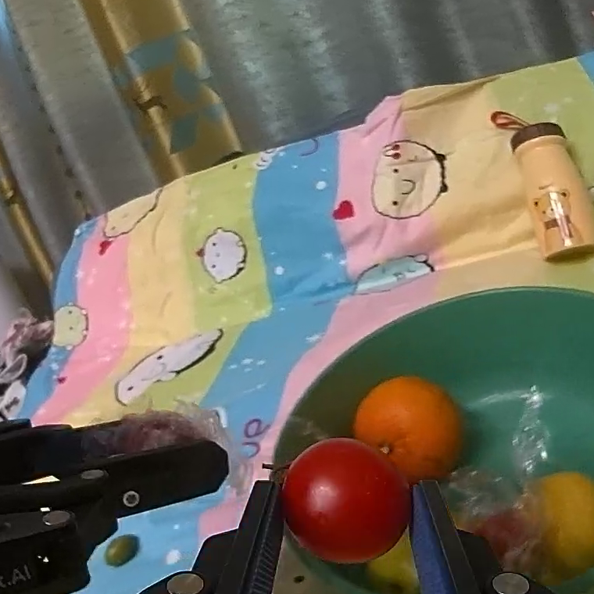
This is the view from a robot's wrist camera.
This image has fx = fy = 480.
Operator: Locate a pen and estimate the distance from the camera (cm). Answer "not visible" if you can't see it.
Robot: not visible
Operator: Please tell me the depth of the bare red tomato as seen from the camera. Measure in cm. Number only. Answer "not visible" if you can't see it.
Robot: 11.0
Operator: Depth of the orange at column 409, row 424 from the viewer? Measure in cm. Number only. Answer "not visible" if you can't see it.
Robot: 26.1
